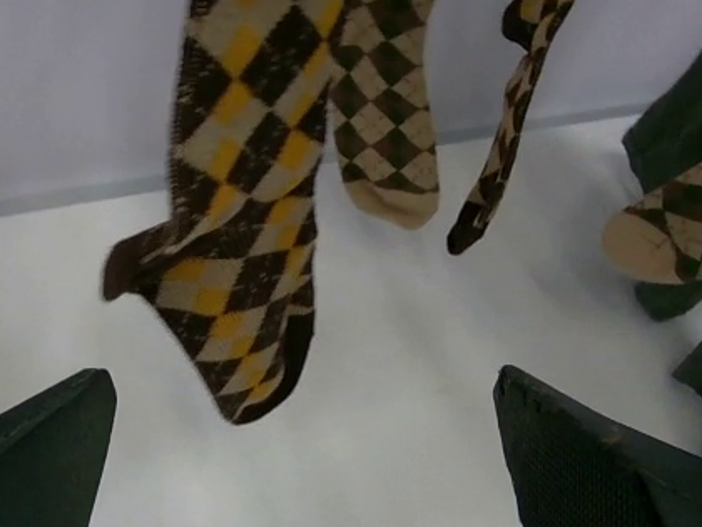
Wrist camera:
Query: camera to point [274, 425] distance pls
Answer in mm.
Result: About 427 mm.
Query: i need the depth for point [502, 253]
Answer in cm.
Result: About 58.0 cm.
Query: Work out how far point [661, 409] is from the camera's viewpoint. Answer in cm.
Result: About 50.5 cm.
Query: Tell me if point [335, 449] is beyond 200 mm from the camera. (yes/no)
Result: Yes.
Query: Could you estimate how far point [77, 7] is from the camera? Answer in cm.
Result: About 42.9 cm.
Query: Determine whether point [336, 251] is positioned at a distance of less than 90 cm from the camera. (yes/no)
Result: Yes.
